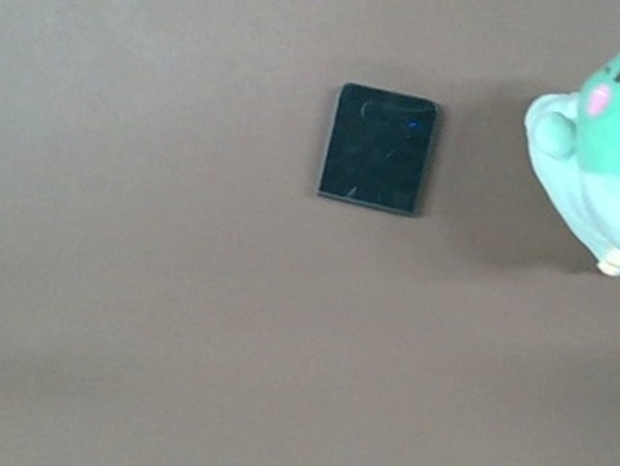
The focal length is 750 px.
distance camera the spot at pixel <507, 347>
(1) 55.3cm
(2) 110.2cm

(1)

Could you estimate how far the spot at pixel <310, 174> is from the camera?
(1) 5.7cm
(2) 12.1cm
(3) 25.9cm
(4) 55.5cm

(4)

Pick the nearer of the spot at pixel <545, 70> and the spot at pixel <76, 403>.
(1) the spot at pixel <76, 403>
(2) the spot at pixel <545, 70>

(2)

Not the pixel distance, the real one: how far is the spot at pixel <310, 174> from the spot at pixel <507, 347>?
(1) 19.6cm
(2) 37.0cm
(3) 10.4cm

(1)

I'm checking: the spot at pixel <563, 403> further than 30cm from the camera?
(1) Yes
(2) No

(1)

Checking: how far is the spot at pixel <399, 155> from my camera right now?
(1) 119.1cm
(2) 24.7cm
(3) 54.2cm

(3)

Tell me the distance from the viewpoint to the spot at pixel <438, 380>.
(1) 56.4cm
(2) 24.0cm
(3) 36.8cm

(1)

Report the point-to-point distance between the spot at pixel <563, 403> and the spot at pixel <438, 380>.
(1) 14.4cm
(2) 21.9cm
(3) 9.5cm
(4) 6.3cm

(3)

